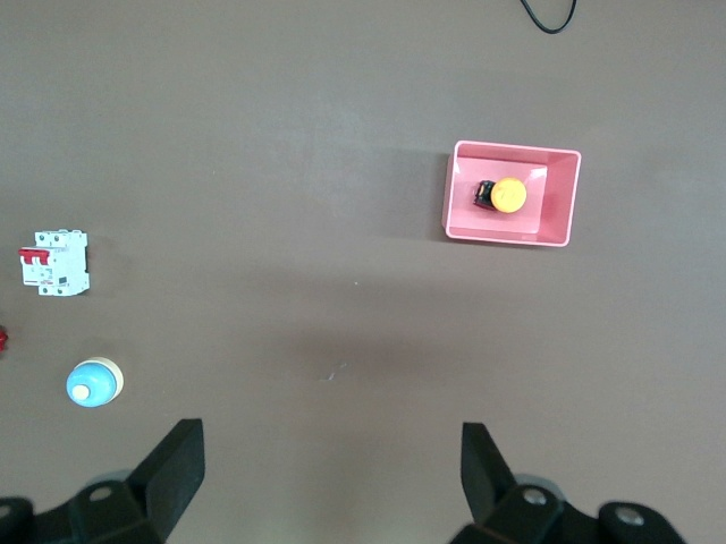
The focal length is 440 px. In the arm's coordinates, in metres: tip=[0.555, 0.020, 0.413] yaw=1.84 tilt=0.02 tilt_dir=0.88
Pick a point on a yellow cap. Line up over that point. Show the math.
Yellow cap: at (507, 192)
Spot straight below the gripper: (351, 278)
Error right in the image ≈ 0.176 m
Error up in the image ≈ 0.105 m
Image right, in the arm's axes = (cos(yaw), sin(yaw)) = (cos(1.84), sin(1.84)) = (-0.266, 0.964)
Image up, in the arm's axes = (-sin(yaw), cos(yaw)) = (-0.964, -0.266)
Move = error right × image right + error up × image up = 0.176 × (-0.266, 0.964) + 0.105 × (-0.964, -0.266) = (-0.148, 0.142) m
Target = tip + move = (0.555, 0.020) + (-0.148, 0.142) = (0.407, 0.162) m
Length of the move = √((-0.148)² + 0.142²) = 0.205 m
Lined up before the move (within 0.02 m)? 0.205 ≥ 0.02, so no
